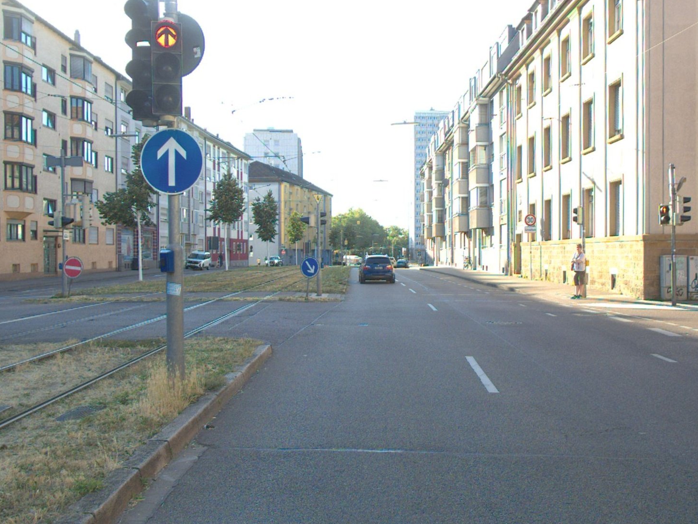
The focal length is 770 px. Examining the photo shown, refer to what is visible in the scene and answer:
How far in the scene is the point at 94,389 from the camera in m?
8.43

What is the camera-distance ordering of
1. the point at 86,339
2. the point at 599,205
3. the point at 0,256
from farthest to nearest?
the point at 0,256 > the point at 599,205 > the point at 86,339

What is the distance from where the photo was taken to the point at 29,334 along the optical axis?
47.4ft

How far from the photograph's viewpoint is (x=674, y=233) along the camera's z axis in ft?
75.3

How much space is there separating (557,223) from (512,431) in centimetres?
2997

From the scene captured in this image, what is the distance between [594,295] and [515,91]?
21.3 meters

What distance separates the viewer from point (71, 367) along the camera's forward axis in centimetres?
1032

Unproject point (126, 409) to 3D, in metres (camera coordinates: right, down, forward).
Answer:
(-1.99, 1.27, 7.03)

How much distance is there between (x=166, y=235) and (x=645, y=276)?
61.8 meters

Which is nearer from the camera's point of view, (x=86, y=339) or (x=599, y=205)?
(x=86, y=339)

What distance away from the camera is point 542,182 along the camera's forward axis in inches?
1508

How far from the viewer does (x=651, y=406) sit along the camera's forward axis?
307 inches

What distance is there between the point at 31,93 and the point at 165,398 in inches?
1775

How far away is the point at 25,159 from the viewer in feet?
151

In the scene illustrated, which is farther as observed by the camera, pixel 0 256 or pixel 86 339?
pixel 0 256

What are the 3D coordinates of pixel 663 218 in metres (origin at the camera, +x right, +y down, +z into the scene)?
(9.48, -1.23, 22.87)

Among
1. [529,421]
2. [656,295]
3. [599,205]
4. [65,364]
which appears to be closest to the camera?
[529,421]

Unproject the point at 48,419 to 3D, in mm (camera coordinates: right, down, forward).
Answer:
(-2634, 1317, 6903)

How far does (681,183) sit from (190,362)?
57.8 feet

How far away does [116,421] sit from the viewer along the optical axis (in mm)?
6482

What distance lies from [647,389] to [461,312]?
11.2 metres

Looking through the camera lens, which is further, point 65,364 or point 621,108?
point 621,108

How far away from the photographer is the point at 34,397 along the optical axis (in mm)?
8171
